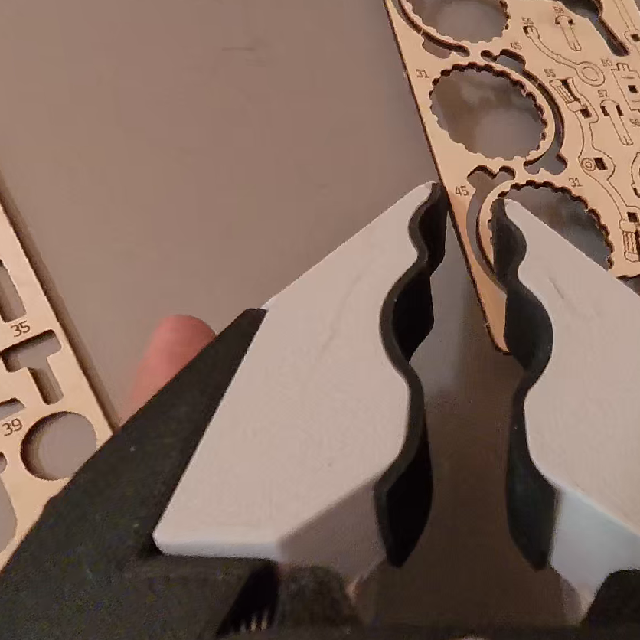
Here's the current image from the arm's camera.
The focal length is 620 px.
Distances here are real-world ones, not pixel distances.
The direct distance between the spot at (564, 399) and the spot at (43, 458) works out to 121 millimetres.
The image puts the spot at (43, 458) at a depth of 158 millimetres.
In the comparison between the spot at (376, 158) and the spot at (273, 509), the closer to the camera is the spot at (273, 509).
